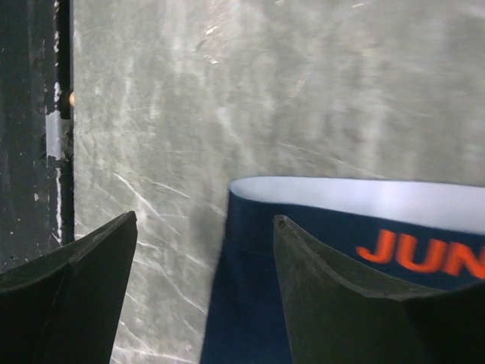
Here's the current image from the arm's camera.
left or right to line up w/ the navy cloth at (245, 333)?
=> Relative to my fingers, the navy cloth at (245, 333) is on my right.
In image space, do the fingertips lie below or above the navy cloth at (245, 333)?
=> The fingertips appear above the navy cloth at (245, 333) in the image.
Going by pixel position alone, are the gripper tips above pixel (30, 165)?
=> No.
